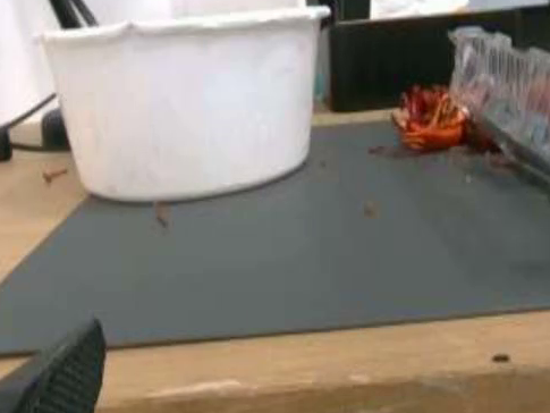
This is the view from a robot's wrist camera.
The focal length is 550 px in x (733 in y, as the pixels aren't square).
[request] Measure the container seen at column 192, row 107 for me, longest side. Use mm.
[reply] Best guess, 182 millimeters.
